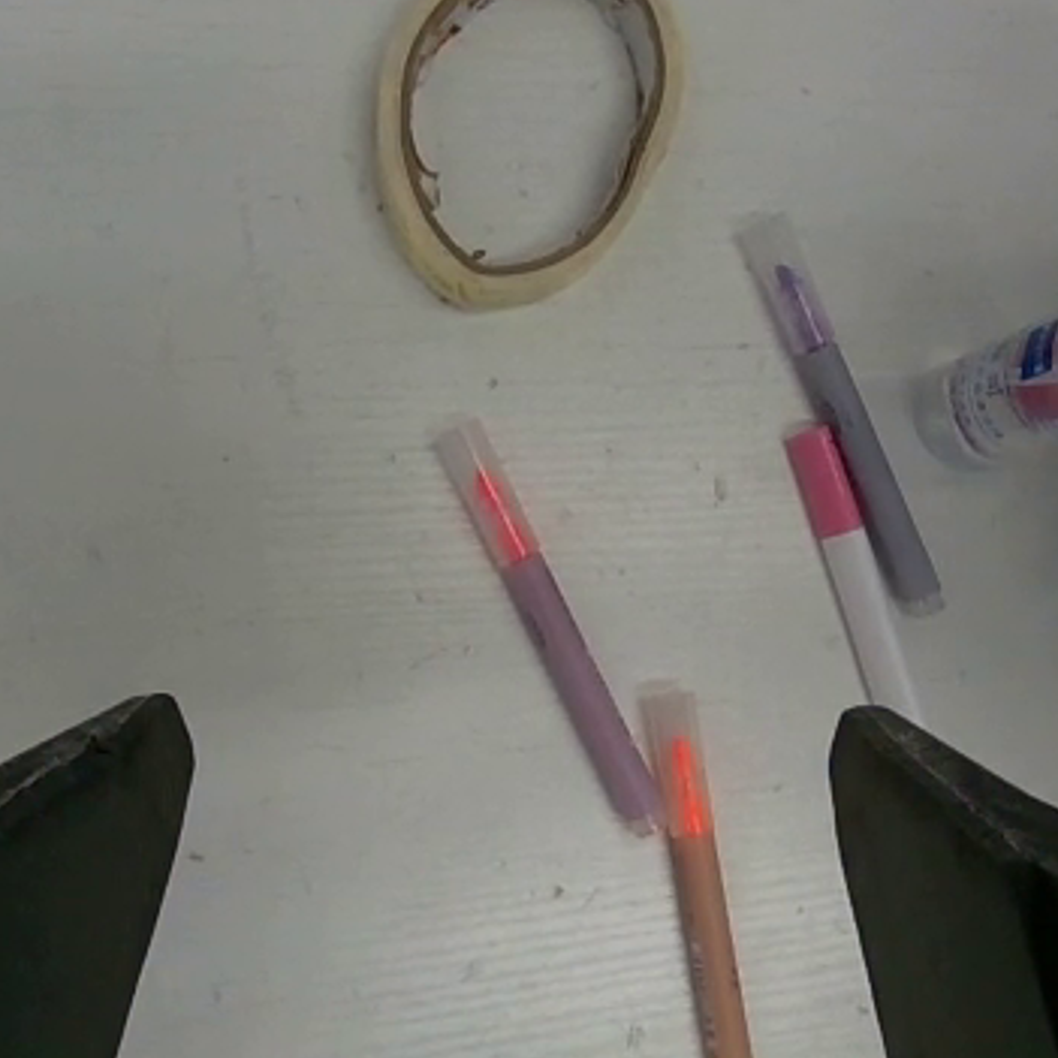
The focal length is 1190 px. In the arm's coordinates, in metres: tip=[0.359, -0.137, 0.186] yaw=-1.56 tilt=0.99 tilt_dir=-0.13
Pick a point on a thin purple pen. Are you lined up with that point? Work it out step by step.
Thin purple pen: pixel (571, 661)
Going straight down, the gripper lands at: (399, 717)
Offset right in the image ≈ 0.044 m
Offset up in the image ≈ 0.015 m
Image right, in the arm's axes = (cos(yaw), sin(yaw)) = (cos(-1.56), sin(-1.56)) = (0.011, -1.000)
Image up, in the arm's axes = (-sin(yaw), cos(yaw)) = (1.000, 0.011)
Move = offset right × image right + offset up × image up = 0.044 × (0.011, -1.000) + 0.015 × (1.000, 0.011) = (0.015, -0.044) m
Goal = tip + move = (0.359, -0.137) + (0.015, -0.044) = (0.374, -0.181) m
Length of the move = √(0.015² + (-0.044)²) = 0.046 m
Lined up (within 0.02 m)? 0.046 ≥ 0.02, so no
